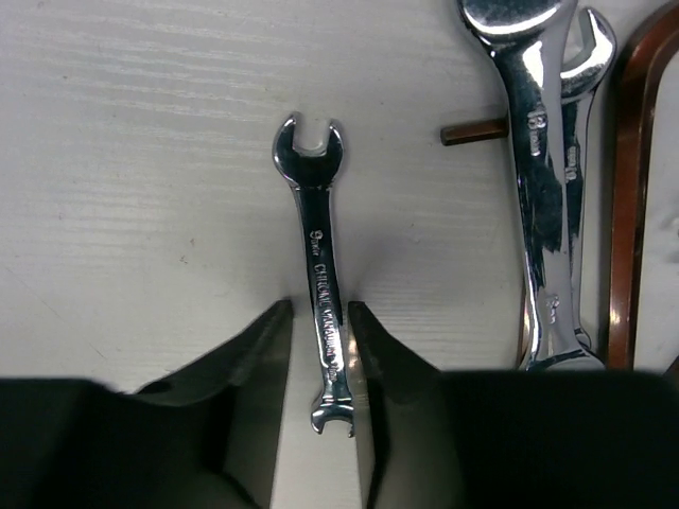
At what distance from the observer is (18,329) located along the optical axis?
0.151 m

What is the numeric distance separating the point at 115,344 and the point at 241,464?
0.342ft

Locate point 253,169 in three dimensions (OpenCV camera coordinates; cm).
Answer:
(-2.4, -2.7, 12.2)

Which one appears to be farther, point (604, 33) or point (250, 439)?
point (604, 33)

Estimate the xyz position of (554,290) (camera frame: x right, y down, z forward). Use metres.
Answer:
(0.073, 0.010, 0.138)

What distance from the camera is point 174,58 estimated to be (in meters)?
0.106

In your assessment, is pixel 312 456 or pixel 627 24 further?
pixel 312 456

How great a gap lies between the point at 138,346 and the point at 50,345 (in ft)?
0.109

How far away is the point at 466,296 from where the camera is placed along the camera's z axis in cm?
14.6

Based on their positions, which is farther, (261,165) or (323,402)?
(323,402)

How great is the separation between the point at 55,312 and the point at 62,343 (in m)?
0.015

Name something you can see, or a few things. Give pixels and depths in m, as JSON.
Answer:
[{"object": "red key", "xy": [626, 191], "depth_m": 0.120}, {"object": "small silver wrench", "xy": [318, 265], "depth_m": 0.135}]

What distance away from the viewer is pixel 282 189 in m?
0.125

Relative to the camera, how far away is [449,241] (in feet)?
0.443

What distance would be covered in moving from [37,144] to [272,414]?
101 millimetres

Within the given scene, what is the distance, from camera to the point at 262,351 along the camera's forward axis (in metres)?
0.096

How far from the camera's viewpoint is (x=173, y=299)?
0.145 m

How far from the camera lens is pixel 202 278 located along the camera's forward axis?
141 mm
